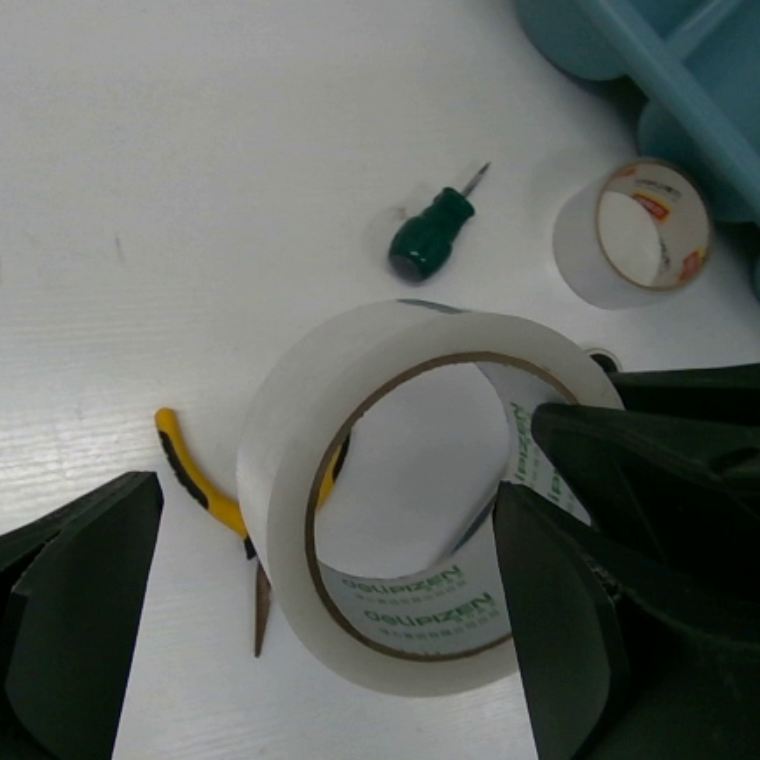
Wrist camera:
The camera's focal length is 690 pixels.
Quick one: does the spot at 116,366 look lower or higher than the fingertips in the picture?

The spot at 116,366 is higher in the picture.

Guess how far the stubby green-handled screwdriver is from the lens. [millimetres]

From the viewpoint of this photo, the stubby green-handled screwdriver is 392 millimeters away.

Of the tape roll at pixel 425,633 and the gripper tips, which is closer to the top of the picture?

The gripper tips are closer to the top edge than the tape roll at pixel 425,633.

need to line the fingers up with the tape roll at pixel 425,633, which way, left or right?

The tape roll at pixel 425,633 lies to the gripper's right.

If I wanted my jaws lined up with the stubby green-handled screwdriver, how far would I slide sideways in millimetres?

With respect to the gripper tips, the lateral displacement of the stubby green-handled screwdriver is 42 millimeters right.

